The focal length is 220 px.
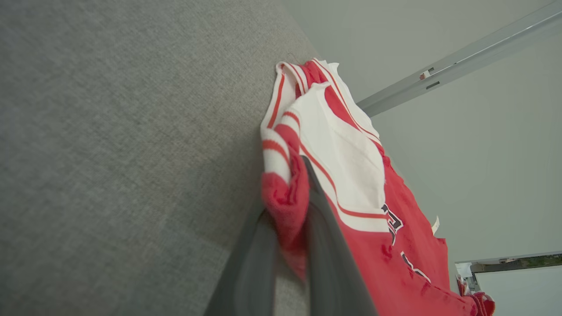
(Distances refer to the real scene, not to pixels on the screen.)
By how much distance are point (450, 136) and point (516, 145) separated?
193 millimetres

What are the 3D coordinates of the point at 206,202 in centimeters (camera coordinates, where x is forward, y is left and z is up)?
(10.0, 3.5, -2.5)

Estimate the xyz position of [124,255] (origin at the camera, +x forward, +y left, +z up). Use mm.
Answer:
(73, 56, -37)

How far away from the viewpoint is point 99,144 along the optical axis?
78mm

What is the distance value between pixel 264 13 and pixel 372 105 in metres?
0.55

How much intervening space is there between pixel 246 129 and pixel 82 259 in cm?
9.4

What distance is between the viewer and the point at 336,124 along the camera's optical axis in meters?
0.19

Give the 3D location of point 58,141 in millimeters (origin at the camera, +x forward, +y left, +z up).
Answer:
(70, 77, 3)

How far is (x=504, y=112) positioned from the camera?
1.900 feet

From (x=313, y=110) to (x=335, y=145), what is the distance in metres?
0.04

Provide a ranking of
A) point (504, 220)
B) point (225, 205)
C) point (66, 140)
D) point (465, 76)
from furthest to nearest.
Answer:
point (504, 220) > point (465, 76) > point (225, 205) > point (66, 140)

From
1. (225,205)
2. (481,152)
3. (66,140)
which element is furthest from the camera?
(481,152)

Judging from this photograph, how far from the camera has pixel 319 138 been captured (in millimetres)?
162

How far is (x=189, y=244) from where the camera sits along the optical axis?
8.9cm

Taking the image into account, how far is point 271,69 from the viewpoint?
181mm

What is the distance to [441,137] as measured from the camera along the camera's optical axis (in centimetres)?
67.7

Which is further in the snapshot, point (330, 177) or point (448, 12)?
point (448, 12)

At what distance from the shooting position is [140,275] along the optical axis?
0.245 ft

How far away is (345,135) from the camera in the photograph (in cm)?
19.2

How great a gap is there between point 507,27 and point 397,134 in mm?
367

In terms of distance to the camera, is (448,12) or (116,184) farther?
(448,12)

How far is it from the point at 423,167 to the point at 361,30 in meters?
0.53

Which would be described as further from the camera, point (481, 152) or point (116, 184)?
point (481, 152)
